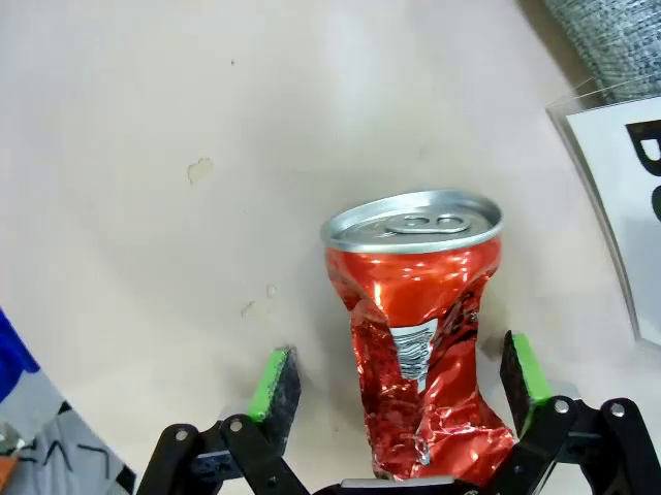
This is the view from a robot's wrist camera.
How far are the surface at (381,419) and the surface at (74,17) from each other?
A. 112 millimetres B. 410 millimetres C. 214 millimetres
C.
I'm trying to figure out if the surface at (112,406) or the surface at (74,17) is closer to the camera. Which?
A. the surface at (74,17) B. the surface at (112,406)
A.
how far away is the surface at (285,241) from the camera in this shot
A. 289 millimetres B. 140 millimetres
B.
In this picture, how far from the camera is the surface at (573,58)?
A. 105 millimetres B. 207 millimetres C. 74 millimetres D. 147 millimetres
A.
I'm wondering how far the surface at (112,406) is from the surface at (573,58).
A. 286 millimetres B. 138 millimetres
A.
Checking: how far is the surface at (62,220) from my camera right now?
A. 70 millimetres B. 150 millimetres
B.
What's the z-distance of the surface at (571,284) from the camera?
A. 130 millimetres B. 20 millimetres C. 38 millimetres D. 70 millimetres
A.
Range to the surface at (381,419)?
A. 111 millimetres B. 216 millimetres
A.
